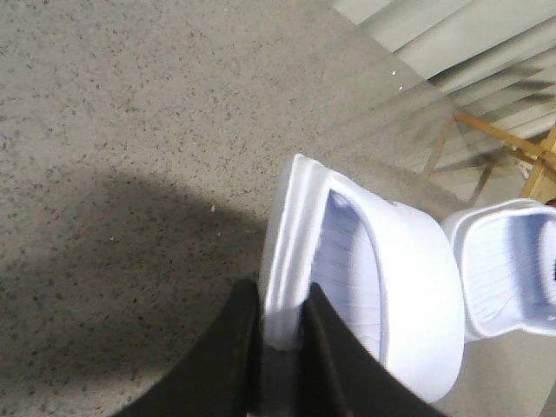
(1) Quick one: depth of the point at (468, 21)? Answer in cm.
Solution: Around 70.7 centimeters.
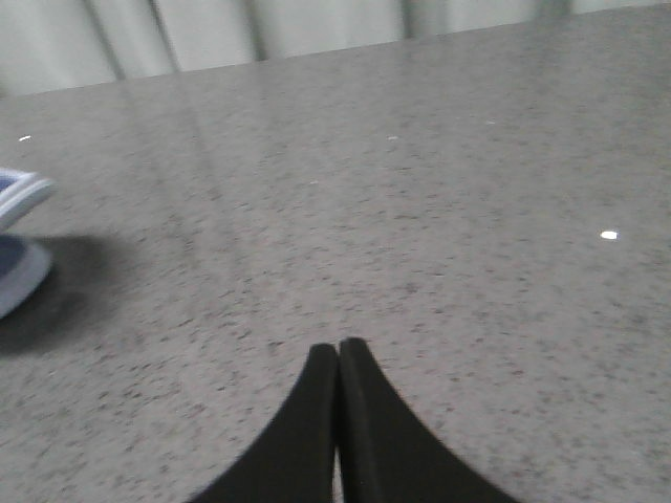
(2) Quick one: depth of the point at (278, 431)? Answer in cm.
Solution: Around 7.8 centimeters.
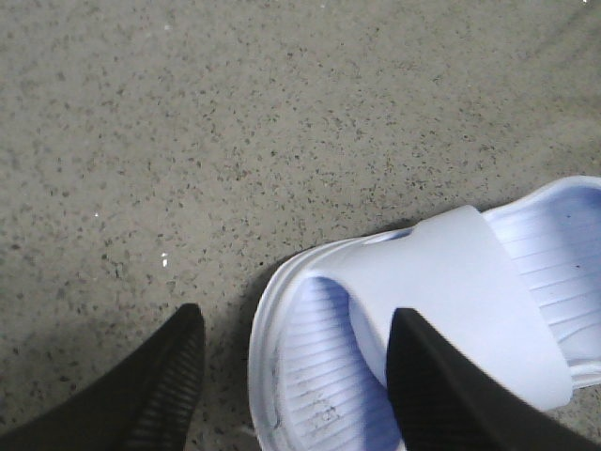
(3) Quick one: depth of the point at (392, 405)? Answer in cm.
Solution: Around 10.9 centimeters.
